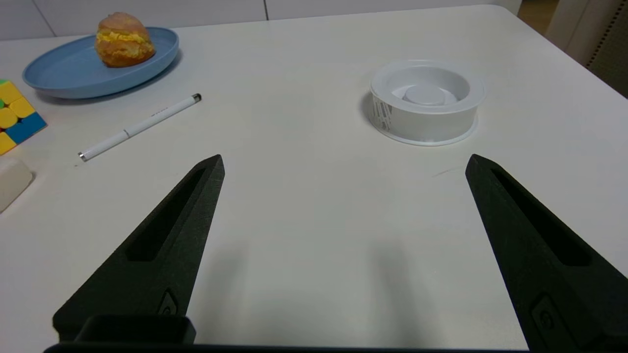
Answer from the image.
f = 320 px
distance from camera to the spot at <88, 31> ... 590 millimeters
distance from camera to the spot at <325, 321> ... 179 millimeters
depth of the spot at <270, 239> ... 223 millimeters
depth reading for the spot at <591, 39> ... 776 millimeters
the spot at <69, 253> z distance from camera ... 228 millimeters
